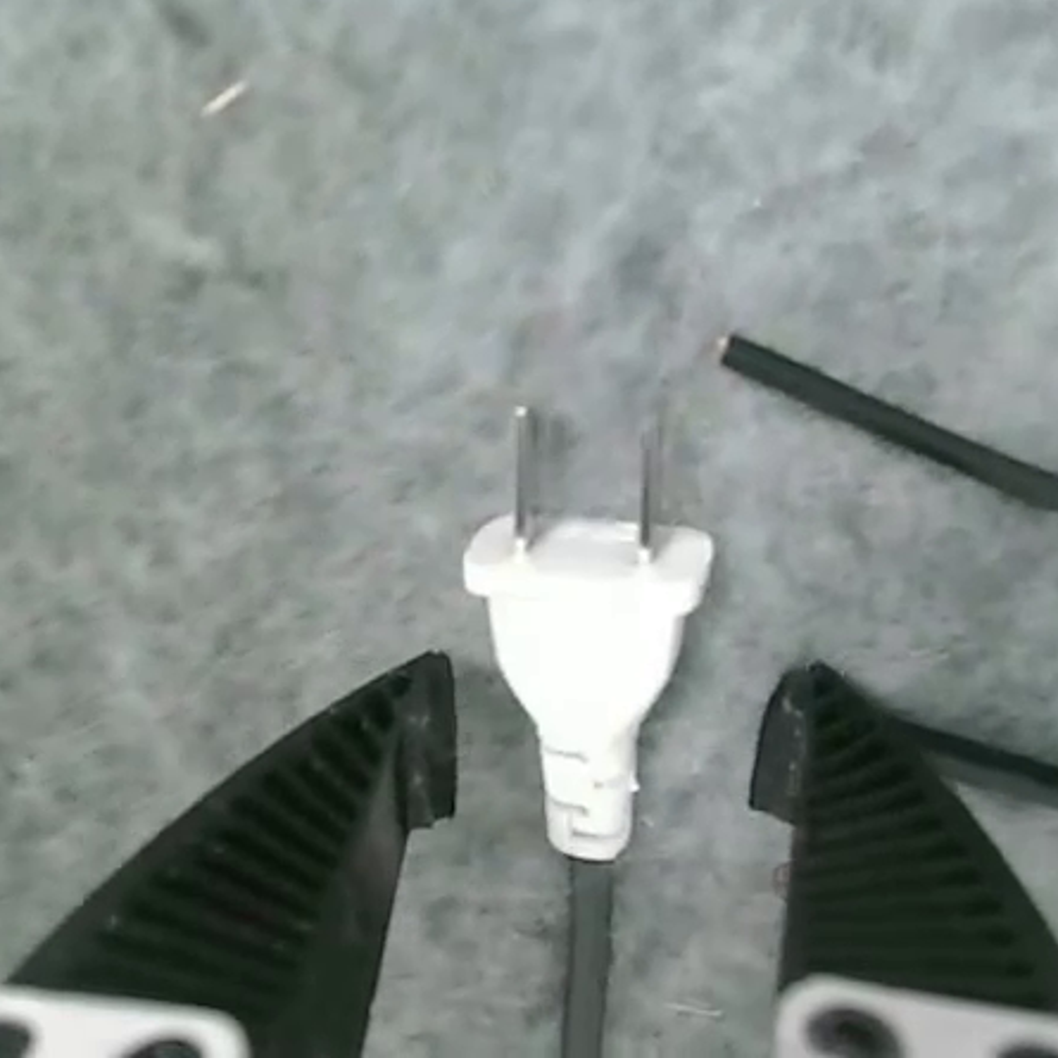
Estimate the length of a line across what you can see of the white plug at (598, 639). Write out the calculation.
Physical size: about 2.1 cm
Edges: (491, 607), (673, 662)
Size in pixels = sqrt((673 - 491)^2 + (662 - 607)^2) = 190 px
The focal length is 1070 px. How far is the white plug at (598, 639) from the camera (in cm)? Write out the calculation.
Distance from the camera = focal length * physical size / size in pixels = 1070 * 2.1 / 190 = 11.8 cm
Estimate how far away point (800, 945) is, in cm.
8.3
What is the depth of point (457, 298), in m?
0.110
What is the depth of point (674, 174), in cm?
10.3
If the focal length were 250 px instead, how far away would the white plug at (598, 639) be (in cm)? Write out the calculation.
Distance from the camera = focal length * physical size / size in pixels = 250 * 2.1 / 190 = 2.8 cm
